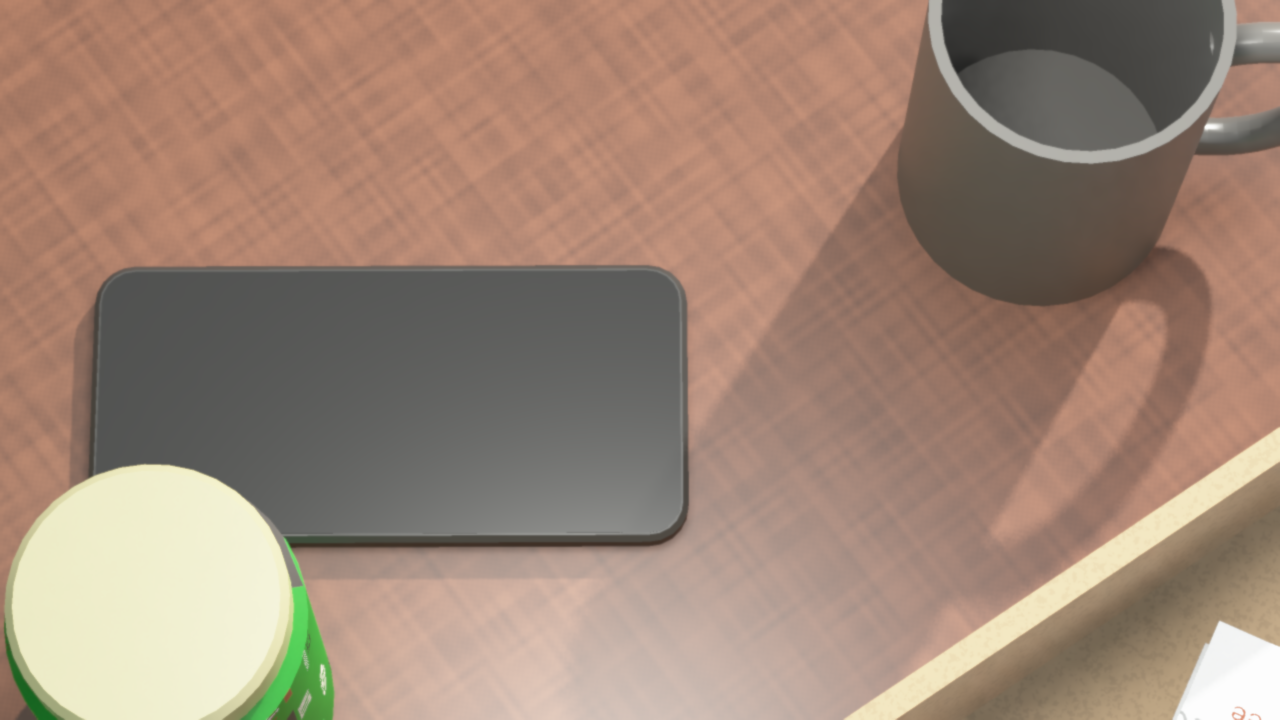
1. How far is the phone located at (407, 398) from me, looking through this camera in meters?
~1.025 meters
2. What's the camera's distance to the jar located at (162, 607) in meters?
~0.899 meters
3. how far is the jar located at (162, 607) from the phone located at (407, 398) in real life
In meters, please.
~0.142 meters
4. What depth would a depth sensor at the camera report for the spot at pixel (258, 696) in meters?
~0.903 meters
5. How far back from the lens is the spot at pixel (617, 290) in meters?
~1.034 meters
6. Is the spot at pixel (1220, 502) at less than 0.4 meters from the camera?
no
